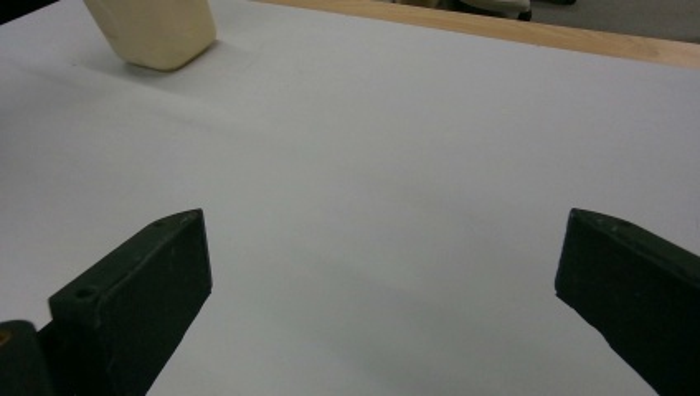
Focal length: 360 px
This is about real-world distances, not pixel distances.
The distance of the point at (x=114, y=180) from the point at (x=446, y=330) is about 23.2 centimeters.
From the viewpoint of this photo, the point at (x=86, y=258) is 20.3 centimeters away.
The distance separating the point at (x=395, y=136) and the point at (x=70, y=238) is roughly 21.6 centimeters.
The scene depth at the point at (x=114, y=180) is 24.4 centimeters.
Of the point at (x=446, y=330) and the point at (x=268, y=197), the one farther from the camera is the point at (x=268, y=197).
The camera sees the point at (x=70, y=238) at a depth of 21.4 centimeters.
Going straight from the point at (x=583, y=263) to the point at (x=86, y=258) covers 23.8 centimeters.
